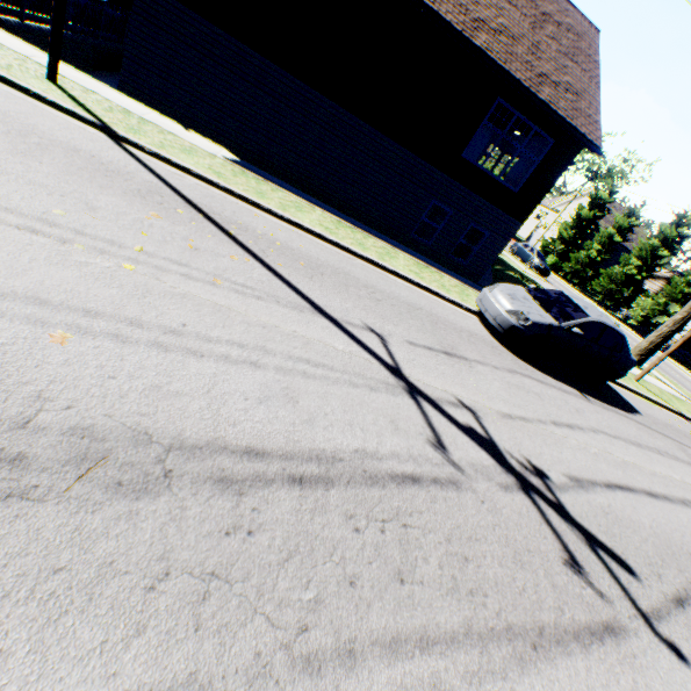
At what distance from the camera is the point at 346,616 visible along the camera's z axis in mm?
2291

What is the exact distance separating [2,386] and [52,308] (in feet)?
3.00

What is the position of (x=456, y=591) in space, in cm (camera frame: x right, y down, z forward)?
(85, 188, 284)

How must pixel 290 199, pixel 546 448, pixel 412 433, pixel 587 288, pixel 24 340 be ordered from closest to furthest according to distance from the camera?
pixel 24 340, pixel 412 433, pixel 546 448, pixel 290 199, pixel 587 288

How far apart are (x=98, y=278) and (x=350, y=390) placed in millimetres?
2800

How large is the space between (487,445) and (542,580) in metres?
1.66

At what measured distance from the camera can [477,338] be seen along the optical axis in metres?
8.54

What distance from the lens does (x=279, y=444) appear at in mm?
3090

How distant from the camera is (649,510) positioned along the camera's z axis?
587 centimetres

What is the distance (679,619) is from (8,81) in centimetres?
1215

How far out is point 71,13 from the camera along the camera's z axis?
40.0ft

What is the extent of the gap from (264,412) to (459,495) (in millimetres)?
2149

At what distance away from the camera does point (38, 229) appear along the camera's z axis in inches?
146

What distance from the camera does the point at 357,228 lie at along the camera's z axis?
10.8 metres

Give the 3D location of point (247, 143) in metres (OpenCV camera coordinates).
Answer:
(-3.39, -7.00, 12.85)

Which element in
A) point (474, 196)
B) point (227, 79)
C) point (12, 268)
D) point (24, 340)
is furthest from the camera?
point (474, 196)

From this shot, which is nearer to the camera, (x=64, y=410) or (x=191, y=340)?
(x=64, y=410)

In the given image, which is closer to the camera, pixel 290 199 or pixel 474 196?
pixel 290 199

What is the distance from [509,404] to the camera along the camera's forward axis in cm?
634

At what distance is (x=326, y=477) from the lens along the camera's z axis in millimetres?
3066

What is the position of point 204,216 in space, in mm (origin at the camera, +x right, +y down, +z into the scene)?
(-2325, -2127, 6107)

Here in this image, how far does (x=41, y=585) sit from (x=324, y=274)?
573 centimetres

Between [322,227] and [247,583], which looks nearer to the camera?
[247,583]
